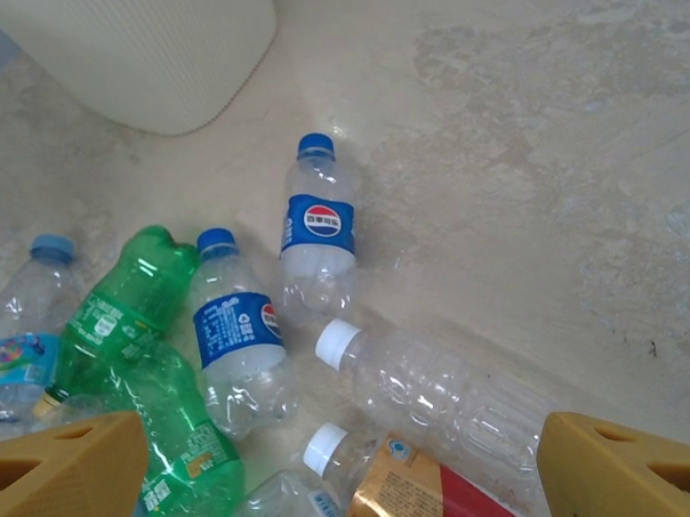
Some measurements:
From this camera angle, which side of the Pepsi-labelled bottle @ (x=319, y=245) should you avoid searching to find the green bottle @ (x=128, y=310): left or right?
right
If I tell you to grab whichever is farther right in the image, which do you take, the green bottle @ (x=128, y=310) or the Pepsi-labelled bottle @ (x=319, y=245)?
the Pepsi-labelled bottle
